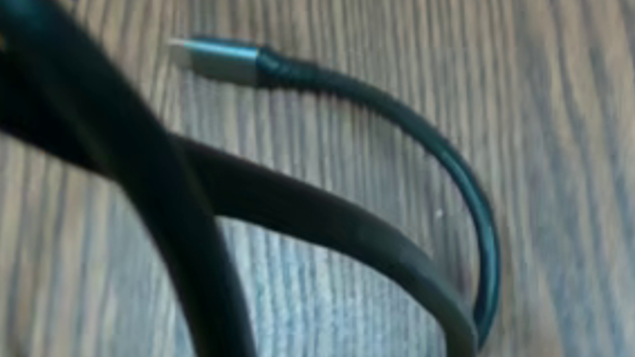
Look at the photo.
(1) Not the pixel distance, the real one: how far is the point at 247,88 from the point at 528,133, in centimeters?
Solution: about 7.3 centimeters
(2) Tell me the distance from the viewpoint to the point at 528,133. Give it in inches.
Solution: about 7.2 inches
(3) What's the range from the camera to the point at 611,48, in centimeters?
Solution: about 18.2 centimeters
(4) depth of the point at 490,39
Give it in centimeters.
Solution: about 18.9 centimeters
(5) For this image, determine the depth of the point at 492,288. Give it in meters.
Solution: about 0.173 meters
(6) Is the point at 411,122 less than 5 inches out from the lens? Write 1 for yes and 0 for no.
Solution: 0
